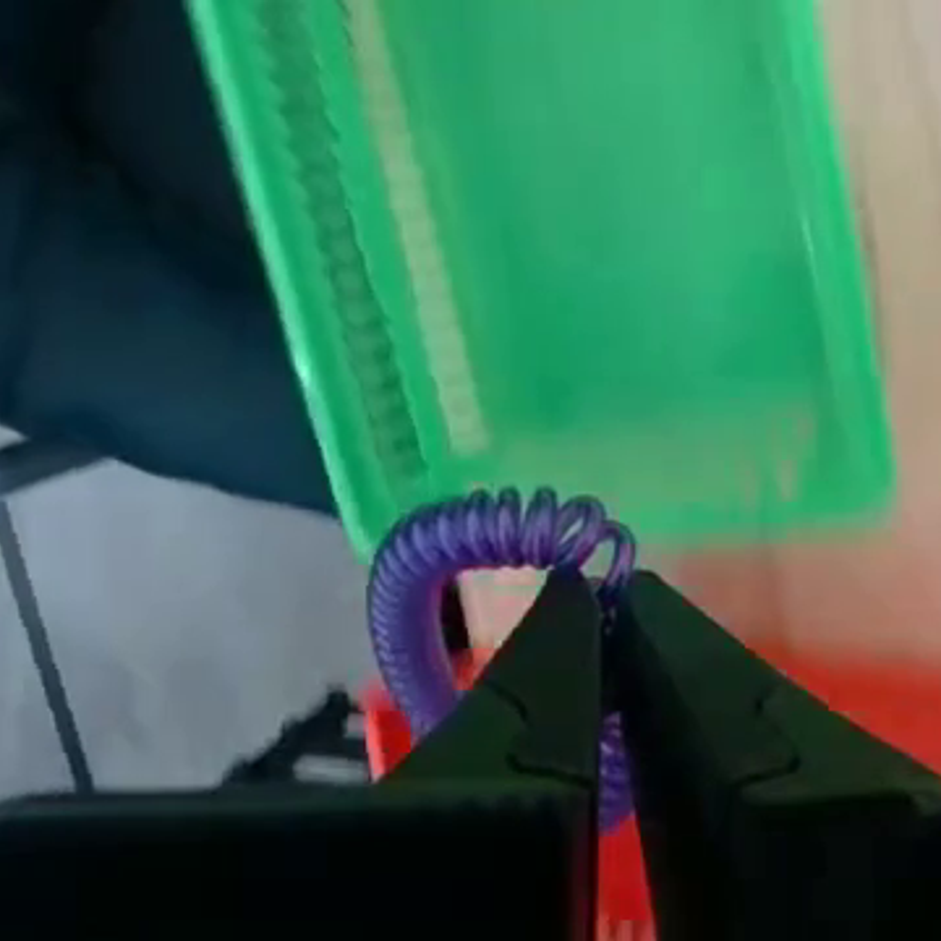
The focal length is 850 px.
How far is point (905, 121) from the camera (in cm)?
17.3
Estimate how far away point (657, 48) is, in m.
0.188
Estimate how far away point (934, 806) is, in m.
0.039
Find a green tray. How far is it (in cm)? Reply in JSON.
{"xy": [544, 171], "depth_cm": 20.6}
